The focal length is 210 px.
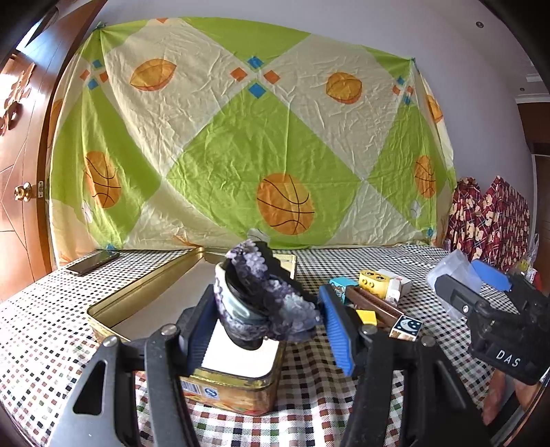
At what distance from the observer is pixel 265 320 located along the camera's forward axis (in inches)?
3.61

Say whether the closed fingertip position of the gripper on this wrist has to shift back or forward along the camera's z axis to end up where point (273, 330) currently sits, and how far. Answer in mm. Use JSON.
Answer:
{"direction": "back", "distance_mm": 37}

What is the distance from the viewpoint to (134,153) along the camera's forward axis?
1.466ft

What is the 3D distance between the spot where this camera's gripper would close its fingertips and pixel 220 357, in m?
0.110

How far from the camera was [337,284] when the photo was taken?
0.309m

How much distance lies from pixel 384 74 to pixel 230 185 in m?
0.697

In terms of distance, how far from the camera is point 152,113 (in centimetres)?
41.7

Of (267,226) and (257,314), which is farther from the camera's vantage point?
(267,226)

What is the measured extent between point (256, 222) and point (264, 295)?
44.0 centimetres

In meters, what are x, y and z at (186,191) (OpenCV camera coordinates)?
(-0.210, -0.111, 0.497)

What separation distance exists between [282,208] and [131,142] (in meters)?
0.456

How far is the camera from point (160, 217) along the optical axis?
19.76 inches

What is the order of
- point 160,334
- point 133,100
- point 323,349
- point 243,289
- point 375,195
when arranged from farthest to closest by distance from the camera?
point 375,195, point 133,100, point 323,349, point 243,289, point 160,334

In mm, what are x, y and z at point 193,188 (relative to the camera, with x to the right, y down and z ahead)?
(-190, -116, 495)

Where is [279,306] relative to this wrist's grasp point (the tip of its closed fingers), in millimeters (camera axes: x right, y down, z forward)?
(5, 0, -33)

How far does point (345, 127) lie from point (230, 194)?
383 mm

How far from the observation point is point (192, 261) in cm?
38.3

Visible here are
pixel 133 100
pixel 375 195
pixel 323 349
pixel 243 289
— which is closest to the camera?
pixel 243 289

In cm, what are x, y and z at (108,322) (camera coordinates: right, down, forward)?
(-18.6, 10.2, 17.6)

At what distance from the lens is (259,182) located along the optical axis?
512 millimetres

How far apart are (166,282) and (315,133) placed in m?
0.500

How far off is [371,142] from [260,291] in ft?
2.063

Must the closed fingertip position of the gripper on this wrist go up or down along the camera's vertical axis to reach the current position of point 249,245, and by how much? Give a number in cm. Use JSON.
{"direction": "up", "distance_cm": 2.9}

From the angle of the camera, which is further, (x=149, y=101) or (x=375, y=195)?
(x=375, y=195)

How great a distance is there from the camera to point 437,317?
0.752 feet

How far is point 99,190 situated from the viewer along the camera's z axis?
16.73 inches
